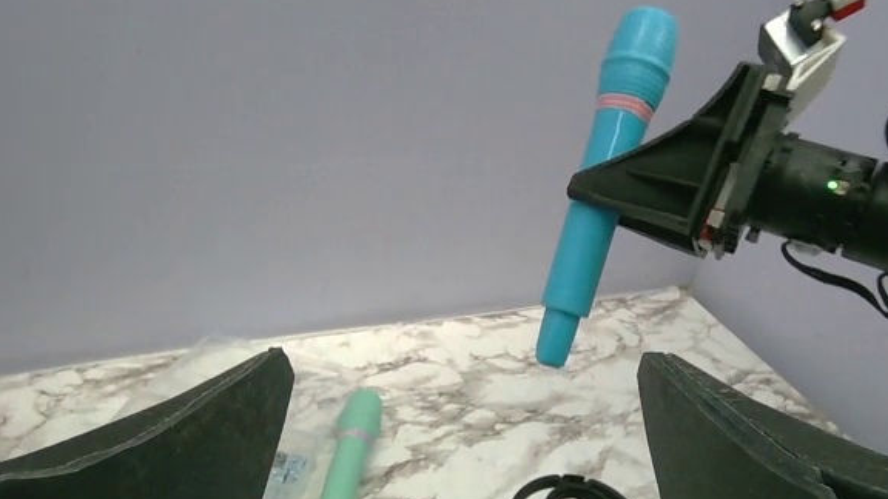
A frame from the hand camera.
Hey, is the microphone within 41 cm of your fingertips right now? Write 1 for yes and 0 for no.
1
